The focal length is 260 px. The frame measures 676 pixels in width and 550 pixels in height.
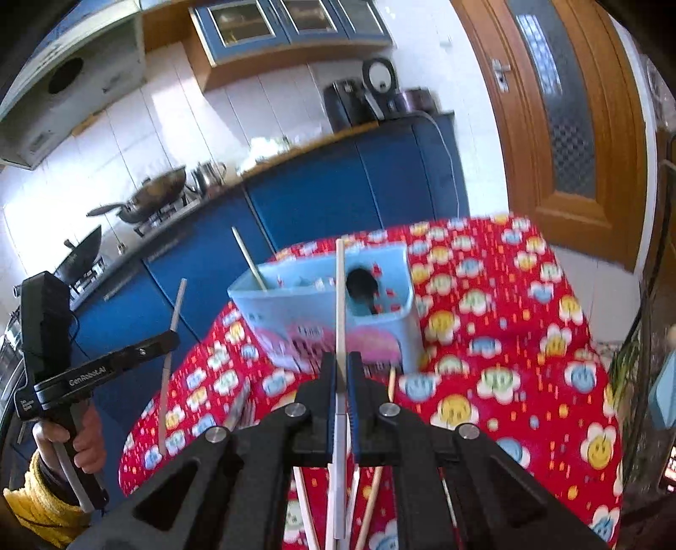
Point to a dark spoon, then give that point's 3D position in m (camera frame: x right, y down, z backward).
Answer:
(363, 288), at (0.024, -0.006, -0.256)

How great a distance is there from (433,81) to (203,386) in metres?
1.703

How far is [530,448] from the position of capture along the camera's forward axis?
0.130 metres

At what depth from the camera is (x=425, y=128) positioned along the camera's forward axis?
1.057 metres

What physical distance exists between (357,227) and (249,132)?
0.760m

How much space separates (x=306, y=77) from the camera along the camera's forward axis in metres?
1.089

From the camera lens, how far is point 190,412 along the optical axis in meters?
0.286

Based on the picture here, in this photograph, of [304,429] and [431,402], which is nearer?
[304,429]

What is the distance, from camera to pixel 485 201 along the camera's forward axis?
1337mm

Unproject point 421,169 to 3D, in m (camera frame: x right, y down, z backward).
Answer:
(0.407, -0.607, -1.123)

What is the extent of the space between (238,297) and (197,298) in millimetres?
576

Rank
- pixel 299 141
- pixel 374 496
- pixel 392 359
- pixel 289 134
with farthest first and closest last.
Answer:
1. pixel 289 134
2. pixel 299 141
3. pixel 392 359
4. pixel 374 496

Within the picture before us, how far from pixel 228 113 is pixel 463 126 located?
1.266 meters

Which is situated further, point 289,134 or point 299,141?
point 289,134

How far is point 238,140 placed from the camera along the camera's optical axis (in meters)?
1.051

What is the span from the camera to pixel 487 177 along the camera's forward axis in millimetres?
1223

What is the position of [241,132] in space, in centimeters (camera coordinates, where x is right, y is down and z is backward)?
(-48.4, -80.5, -104.5)

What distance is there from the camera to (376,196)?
1016mm
